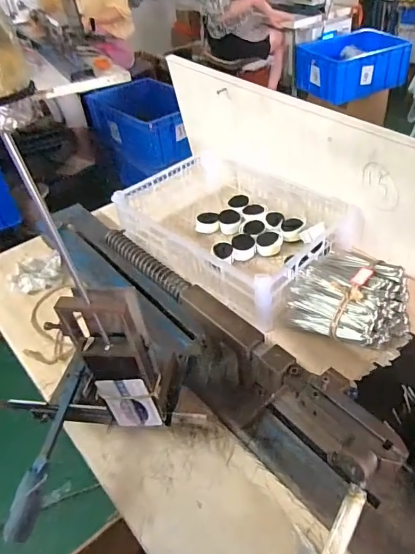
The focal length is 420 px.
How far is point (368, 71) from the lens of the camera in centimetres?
216.0

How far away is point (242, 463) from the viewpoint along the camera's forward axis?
545mm

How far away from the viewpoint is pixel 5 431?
4.587ft

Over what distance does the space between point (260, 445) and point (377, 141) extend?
18.88 inches

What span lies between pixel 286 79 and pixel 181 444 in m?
2.543

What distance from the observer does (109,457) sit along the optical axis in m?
0.583

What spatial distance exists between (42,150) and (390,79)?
196.2cm

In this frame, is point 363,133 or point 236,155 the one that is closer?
point 363,133

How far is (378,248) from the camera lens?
0.759 m

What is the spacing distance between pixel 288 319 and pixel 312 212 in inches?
9.90

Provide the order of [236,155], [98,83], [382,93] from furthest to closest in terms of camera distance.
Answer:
[382,93] → [98,83] → [236,155]

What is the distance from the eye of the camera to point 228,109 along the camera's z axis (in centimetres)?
85.5

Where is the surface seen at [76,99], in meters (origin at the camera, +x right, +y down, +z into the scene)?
(-0.678, -0.949, 2.314)

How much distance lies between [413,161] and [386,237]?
177 mm

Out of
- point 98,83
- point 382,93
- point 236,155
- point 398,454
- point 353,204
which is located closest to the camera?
point 398,454

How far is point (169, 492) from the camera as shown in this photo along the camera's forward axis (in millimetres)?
537

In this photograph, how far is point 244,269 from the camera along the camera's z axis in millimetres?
812

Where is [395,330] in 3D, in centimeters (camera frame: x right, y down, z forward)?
(30.5, 8.7, 63.7)

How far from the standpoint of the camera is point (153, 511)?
20.58 inches

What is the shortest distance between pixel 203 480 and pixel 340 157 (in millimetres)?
545

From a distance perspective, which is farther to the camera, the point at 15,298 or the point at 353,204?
the point at 15,298

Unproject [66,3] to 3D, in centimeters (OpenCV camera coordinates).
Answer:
(-58.6, -115.9, 184.1)
